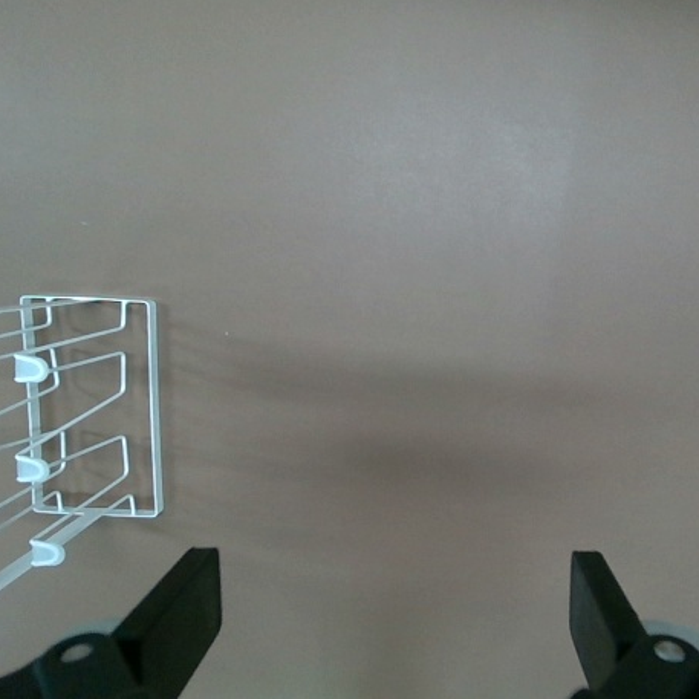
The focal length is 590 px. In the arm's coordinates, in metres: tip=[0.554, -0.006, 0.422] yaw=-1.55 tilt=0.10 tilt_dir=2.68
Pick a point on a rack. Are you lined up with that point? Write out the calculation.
Rack: pixel (19, 377)
Where the gripper would land: (445, 325)
Gap right in the picture ~ -0.319 m
Gap up in the picture ~ -0.010 m
Picture right, in the arm's axes = (cos(yaw), sin(yaw)) = (cos(-1.55), sin(-1.55)) = (0.021, -1.000)
Picture up, in the arm's axes = (-sin(yaw), cos(yaw)) = (1.000, 0.021)
Move = gap right * picture right + gap up * picture up = -0.319 * (0.021, -1.000) + (-0.010) * (1.000, 0.021) = (-0.017, 0.319) m
Goal = tip + move = (0.554, -0.006) + (-0.017, 0.319) = (0.537, 0.313) m
Distance to move = sqrt((-0.017)**2 + 0.319**2) = 0.319 m
Lined up (within 0.02 m)? 0.319 >= 0.02, so no
